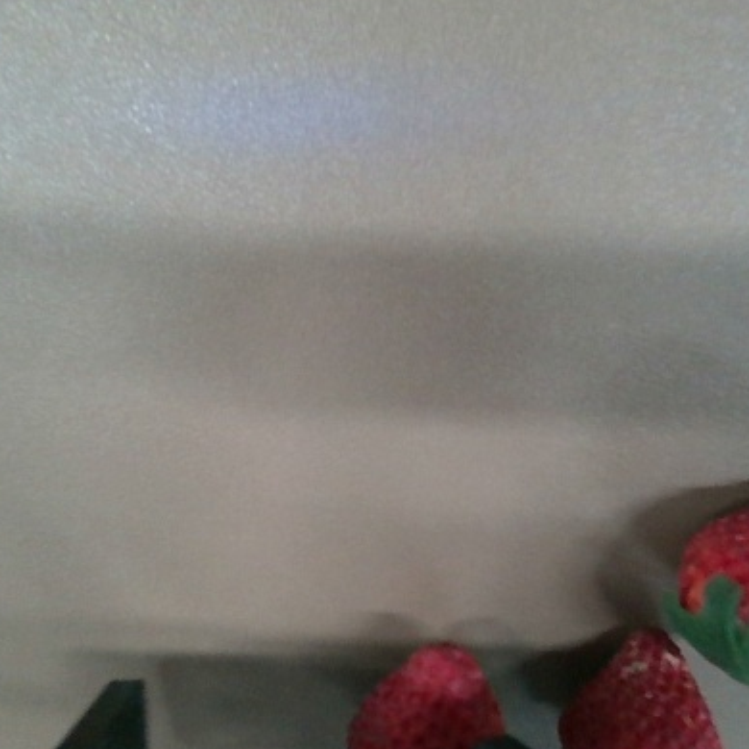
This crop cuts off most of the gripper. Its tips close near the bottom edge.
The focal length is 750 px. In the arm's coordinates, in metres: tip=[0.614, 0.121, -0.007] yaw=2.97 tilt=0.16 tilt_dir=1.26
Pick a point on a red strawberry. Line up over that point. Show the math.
Red strawberry: pixel (415, 732)
Spot straight below the gripper: (326, 713)
Gap right in the picture ≈ 0.019 m
Gap up in the picture ≈ 0.010 m (measured parallel to the ground, though from here the point appears below the landing spot)
Picture right, in the arm's axes = (cos(yaw), sin(yaw)) = (cos(2.97), sin(2.97)) = (-0.985, 0.171)
Picture up, in the arm's axes = (-sin(yaw), cos(yaw)) = (-0.171, -0.985)
Move = gap right × picture right + gap up × picture up = 0.019 × (-0.985, 0.171) + 0.010 × (-0.171, -0.985) = (-0.020, -0.007) m
New position = tip + move = (0.614, 0.121) + (-0.020, -0.007) = (0.594, 0.114) m
Distance to move = √((-0.020)² + (-0.007)²) = 0.021 m
Already lined up (within 0.02 m)? 0.021 ≥ 0.02, so no
